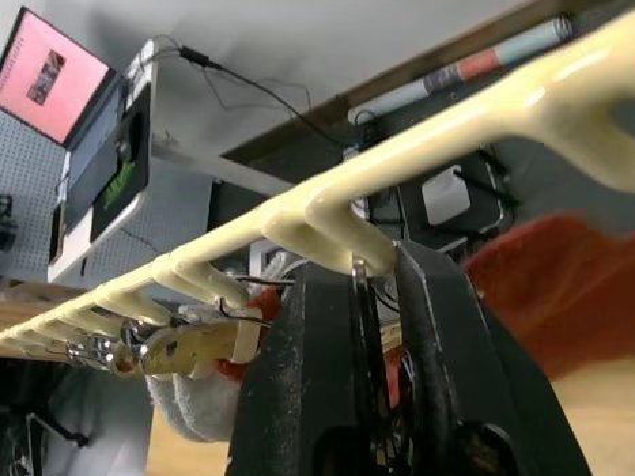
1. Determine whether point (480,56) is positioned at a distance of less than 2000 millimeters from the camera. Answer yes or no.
Yes.
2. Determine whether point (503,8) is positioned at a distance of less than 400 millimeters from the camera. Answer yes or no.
No.
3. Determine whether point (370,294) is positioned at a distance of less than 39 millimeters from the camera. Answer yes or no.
No.
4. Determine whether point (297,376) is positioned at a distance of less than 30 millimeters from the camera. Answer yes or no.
No.
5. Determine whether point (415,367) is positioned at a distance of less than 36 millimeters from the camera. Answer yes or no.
No.
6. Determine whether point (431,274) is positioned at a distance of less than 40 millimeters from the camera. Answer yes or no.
No.
